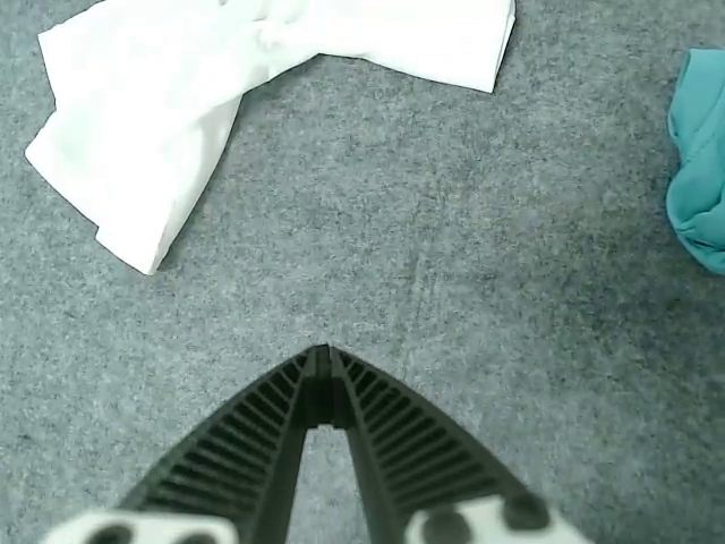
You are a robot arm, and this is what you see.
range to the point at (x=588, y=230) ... 27.9 cm
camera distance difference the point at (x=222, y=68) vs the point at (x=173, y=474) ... 21.8 cm
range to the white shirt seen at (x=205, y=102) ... 30.1 cm
